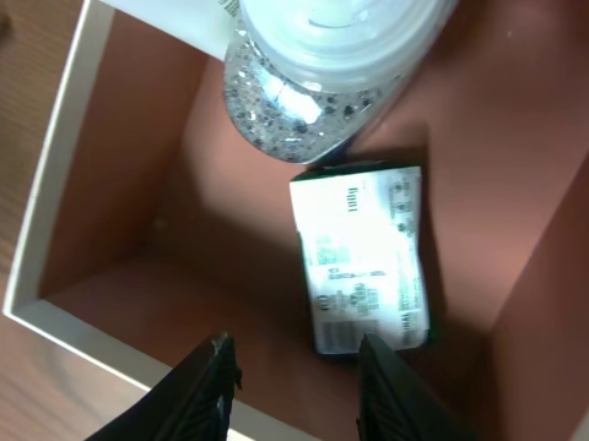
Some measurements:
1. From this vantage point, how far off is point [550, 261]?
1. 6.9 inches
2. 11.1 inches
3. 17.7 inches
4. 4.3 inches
1
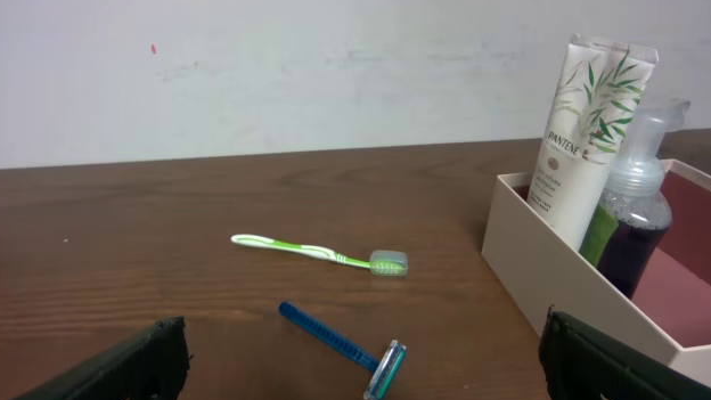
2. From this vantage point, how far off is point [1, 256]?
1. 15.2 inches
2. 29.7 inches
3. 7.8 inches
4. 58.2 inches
1
